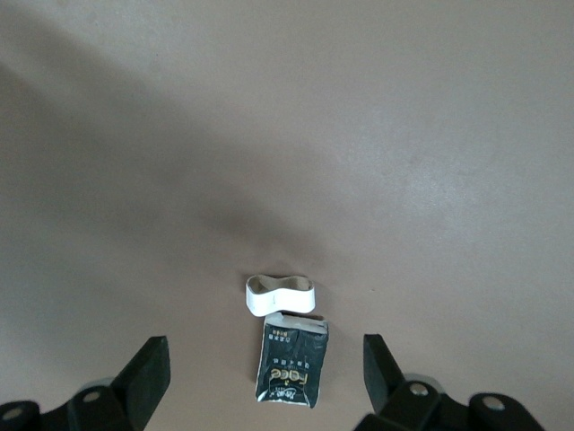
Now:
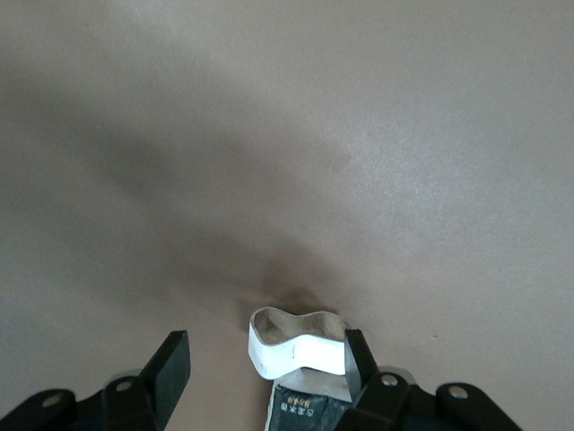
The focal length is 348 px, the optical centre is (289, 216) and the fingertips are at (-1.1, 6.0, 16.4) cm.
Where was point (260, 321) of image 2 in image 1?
[254, 284]
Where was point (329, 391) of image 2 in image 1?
[300, 326]
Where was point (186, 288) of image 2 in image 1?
[203, 264]
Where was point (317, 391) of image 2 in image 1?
[291, 326]
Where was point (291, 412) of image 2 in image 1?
[275, 340]
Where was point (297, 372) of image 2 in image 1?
[278, 314]
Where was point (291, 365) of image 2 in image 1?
[273, 308]
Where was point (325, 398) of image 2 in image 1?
[297, 330]
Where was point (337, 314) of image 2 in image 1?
[305, 277]
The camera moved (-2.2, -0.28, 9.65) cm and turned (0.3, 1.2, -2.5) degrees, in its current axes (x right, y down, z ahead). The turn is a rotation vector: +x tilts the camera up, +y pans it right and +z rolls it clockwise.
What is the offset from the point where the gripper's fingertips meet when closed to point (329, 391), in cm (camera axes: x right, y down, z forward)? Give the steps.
In image 1: (300, 326)
Lens distortion: small
Without the rotation = (300, 326) rotated by (-0.3, -1.2, 2.5) degrees = (288, 328)
Shift in y = 328 − 391 = -63 px
Pixels from centre = 328 − 216 = 112 px
Depth = (focal length × move down − pixels from centre × move ahead) / shift = (348 × (-0.28) − 112 × 9.65) / (-63) = (-97.44 − 1080.8) / (-63) = -1178.24 / (-63) = 18.7 cm
Right of the camera = (x − centre x) × depth / focal length = (329 − 289) × 18.7 / 348 = 2.1 cm
Down from the camera = (y − centre y) × depth / focal length = (391 − 216) × 18.7 / 348 = 9.4 cm
Offset = (right, down, depth) − fingertips = (2.1, 9.4, 18.7) − (-1.1, 6.0, 16.4) = (3.2, 3.4, 2.3) cm
Between the fingers? no
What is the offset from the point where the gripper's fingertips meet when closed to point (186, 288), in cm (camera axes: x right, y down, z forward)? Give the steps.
In image 1: (203, 264)
Lens distortion: small
Without the rotation = (203, 264) rotated by (-0.3, -1.2, 2.5) degrees = (193, 262)
Shift in y = 262 − 288 = -26 px
Pixels from centre = 262 − 216 = 46 px
Depth = (focal length × move down − pixels from centre × move ahead) / shift = (348 × (-0.28) − 46 × 9.65) / (-26) = (-97.44 − 443.9) / (-26) = -541.34 / (-26) = 20.8 cm
Right of the camera = (x − centre x) × depth / focal length = (186 − 289) × 20.8 / 348 = -6.2 cm
Down from the camera = (y − centre y) × depth / focal length = (288 − 216) × 20.8 / 348 = 4.3 cm
Offset = (right, down, depth) − fingertips = (-6.2, 4.3, 20.8) − (-1.1, 6.0, 16.4) = (-5.1, -1.7, 4.4) cm
Between the fingers? no
